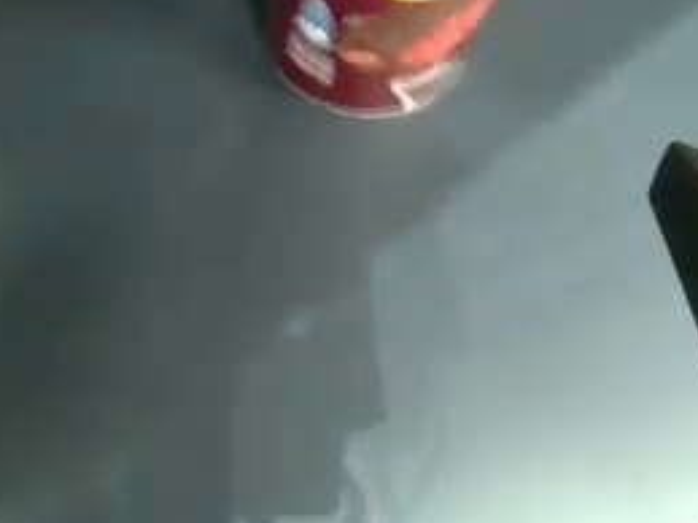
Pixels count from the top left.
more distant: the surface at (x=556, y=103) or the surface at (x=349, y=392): the surface at (x=556, y=103)
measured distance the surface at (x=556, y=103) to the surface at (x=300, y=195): 9.0 centimetres
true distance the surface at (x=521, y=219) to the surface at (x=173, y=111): 11.2 centimetres
